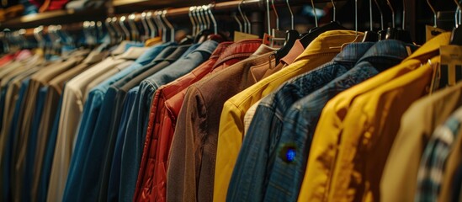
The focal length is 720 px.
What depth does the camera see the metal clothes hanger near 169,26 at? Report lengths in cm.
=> Maybe 249.9 cm.
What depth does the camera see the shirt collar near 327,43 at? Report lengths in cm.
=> Maybe 172.5 cm.
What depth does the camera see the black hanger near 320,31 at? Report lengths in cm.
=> Maybe 183.3 cm.
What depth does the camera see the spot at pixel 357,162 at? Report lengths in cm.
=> Maybe 138.3 cm.
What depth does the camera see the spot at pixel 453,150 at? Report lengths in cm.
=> Maybe 118.2 cm.
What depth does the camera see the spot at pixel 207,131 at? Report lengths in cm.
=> Maybe 175.7 cm.
